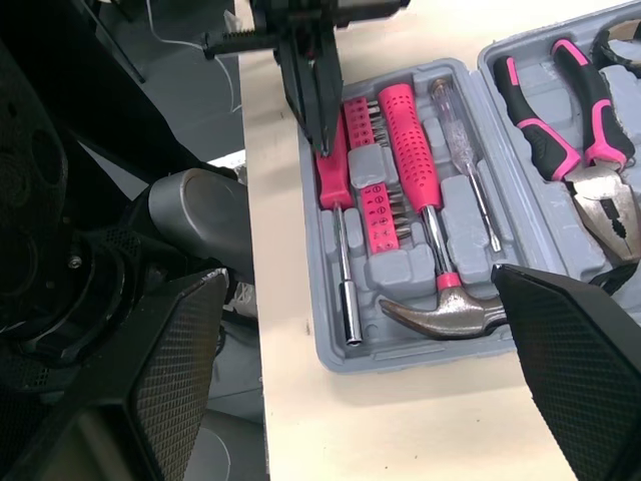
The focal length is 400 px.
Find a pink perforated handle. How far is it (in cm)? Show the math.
Position in the image: (413, 154)
Edge pixels: (394, 153), (426, 143)
Size in pixels = sqrt((426 - 394)^2 + (153 - 143)^2) = 34 px
Actual size: about 2.1 cm
Depth = focal length * actual size / size in pixels = 400 * 2.1 / 34 = 24.7 cm
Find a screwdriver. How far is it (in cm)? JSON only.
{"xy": [337, 199], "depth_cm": 24.2}
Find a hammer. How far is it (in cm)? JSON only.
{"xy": [462, 316], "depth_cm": 19.6}
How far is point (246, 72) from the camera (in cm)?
34.6
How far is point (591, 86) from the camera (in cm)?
22.9
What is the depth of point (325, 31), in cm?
22.0
